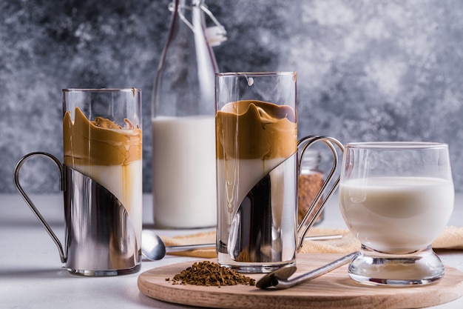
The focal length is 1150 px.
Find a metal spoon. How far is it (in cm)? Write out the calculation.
Position in the image: (160, 249)
Endpoints: (141, 246), (341, 237)
Apparent span = sqrt((341 - 141)^2 + (246 - 237)^2) = 200 px
Real span: about 16.4 cm
Distance from the camera = focal length * real span / apparent span = 1150 * 16.4 / 200 = 94.3 cm
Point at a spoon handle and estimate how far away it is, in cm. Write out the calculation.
Position in the image: (210, 246)
Endpoints: (166, 249), (342, 236)
Apparent span = sqrt((342 - 166)^2 + (249 - 236)^2) = 176 px
Real span: about 14.6 cm
Distance from the camera = focal length * real span / apparent span = 1150 * 14.6 / 176 = 95.4 cm
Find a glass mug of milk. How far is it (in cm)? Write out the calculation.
Position in the image: (259, 171)
Endpoints: (258, 72), (261, 272)
Apparent span = sqrt((261 - 258)^2 + (272 - 72)^2) = 200 px
Real span: about 14.4 cm
Distance from the camera = focal length * real span / apparent span = 1150 * 14.4 / 200 = 82.8 cm
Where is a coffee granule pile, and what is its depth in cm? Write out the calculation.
Position in the image: (210, 276)
Endpoints: (166, 278), (255, 281)
Apparent span = sqrt((255 - 166)^2 + (281 - 278)^2) = 89 px
Real span: about 6.2 cm
Distance from the camera = focal length * real span / apparent span = 1150 * 6.2 / 89 = 80.1 cm
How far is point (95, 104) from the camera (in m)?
0.85
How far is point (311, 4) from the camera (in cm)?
145.5
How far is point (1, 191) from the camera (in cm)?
151.9
